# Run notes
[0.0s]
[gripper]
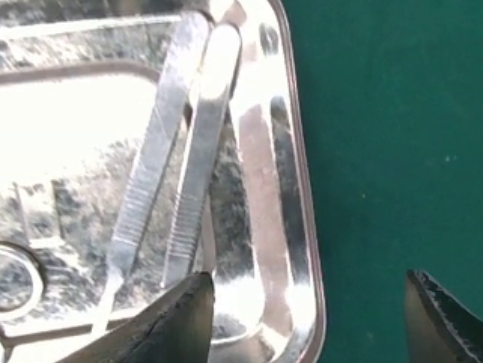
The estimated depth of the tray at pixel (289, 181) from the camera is 21.2 centimeters.
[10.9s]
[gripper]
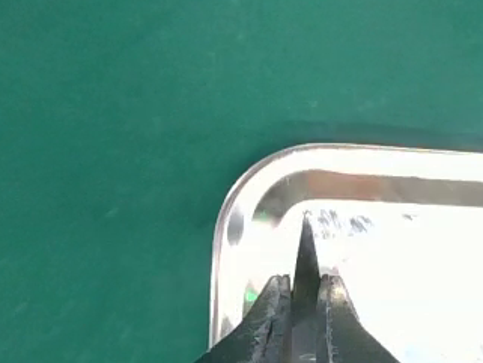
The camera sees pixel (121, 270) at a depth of 21.3 centimeters.
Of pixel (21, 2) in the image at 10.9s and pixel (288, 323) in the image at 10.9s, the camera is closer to pixel (288, 323) in the image at 10.9s.
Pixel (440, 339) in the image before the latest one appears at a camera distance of 9.5 centimeters.
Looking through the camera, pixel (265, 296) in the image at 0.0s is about 21.8 centimeters away.
